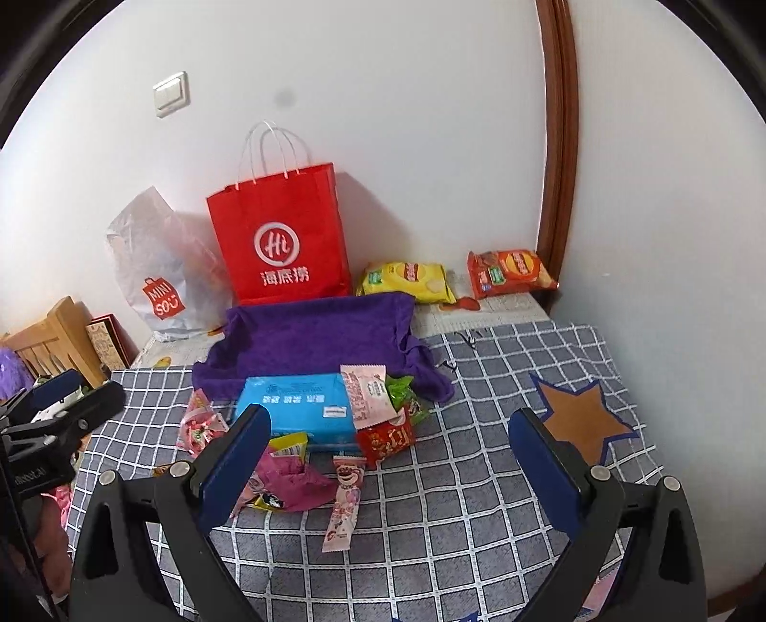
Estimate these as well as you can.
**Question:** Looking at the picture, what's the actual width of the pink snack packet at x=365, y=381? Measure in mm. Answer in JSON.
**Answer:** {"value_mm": 43}

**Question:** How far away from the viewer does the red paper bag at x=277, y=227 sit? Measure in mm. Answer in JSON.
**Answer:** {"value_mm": 463}

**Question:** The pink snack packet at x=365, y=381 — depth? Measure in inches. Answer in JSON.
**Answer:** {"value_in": 13.0}

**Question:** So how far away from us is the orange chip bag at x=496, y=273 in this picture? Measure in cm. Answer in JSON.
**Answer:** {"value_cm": 58.5}

